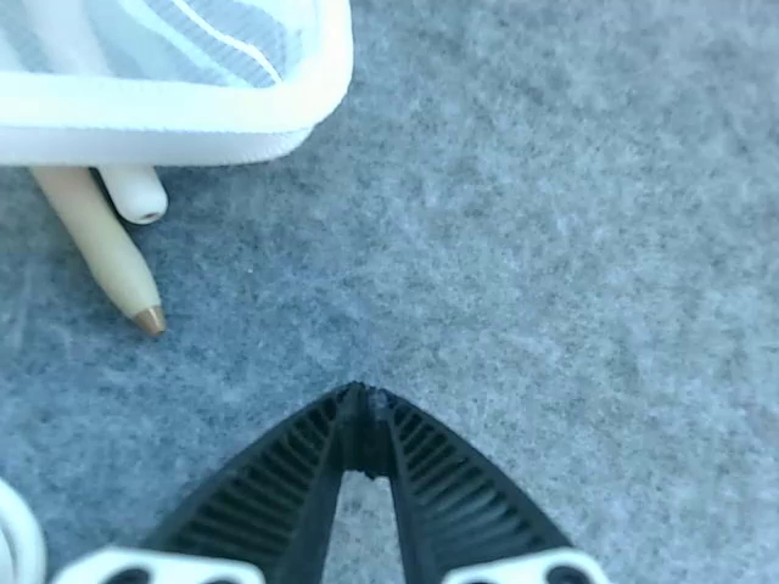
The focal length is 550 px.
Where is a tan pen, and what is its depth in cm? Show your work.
Position in the image: (104, 250)
Opposite edges: (84, 257), (125, 233)
Size in pixels = √((125 − 84)² + (257 − 233)²) = 48 px
True size ≈ 1.0 cm
Distance from the camera = focal length × true size / size in pixels = 550 × 1.0 / 48 = 11.5 cm
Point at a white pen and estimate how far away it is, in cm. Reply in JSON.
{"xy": [132, 194], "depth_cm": 12.5}
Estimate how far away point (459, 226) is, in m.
0.14
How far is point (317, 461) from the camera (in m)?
0.10
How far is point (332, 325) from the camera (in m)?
0.14
